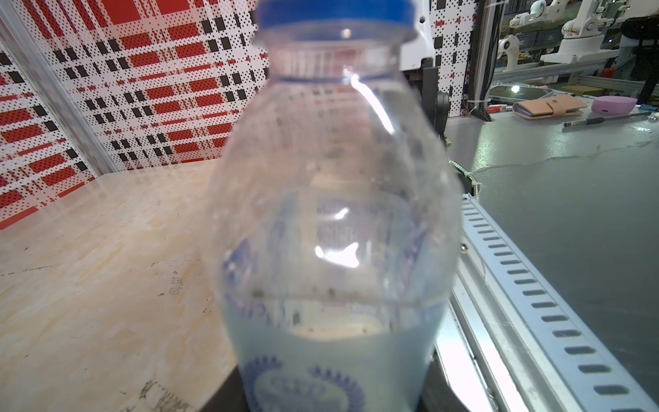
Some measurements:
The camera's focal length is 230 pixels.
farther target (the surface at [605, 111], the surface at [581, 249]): the surface at [605, 111]
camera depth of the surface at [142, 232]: 37 centimetres
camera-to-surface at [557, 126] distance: 47 centimetres
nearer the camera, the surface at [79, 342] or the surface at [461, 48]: the surface at [79, 342]
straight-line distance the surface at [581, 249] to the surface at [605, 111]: 48 centimetres
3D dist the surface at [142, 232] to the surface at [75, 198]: 33 centimetres
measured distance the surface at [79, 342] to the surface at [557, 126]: 79 centimetres
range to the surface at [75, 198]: 53 centimetres
